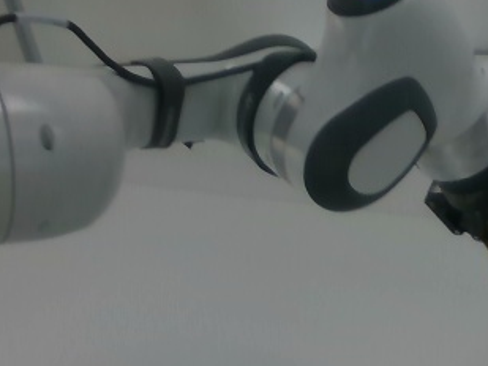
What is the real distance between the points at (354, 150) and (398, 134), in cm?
3.7
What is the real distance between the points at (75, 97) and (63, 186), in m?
0.054
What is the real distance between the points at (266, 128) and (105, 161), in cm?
17.0
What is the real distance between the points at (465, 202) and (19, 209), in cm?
39.9
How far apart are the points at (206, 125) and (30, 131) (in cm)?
22.1
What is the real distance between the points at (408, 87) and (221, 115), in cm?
15.6
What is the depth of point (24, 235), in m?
0.568
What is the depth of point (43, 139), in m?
0.542
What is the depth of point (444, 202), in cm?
89.2
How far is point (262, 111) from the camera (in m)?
0.716
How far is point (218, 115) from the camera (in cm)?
74.8
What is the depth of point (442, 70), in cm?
69.4
